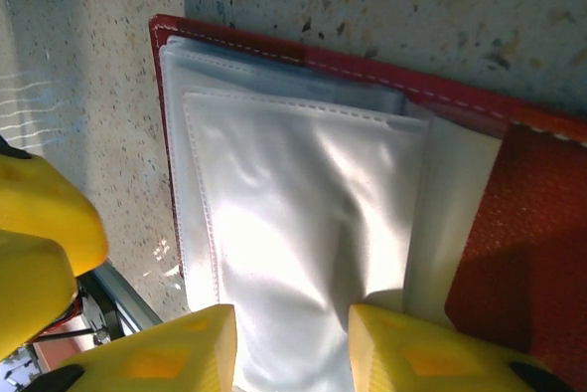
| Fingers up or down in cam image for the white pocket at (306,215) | up |
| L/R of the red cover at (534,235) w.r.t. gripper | right |
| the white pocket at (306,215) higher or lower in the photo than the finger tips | higher |
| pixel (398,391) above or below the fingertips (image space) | below |
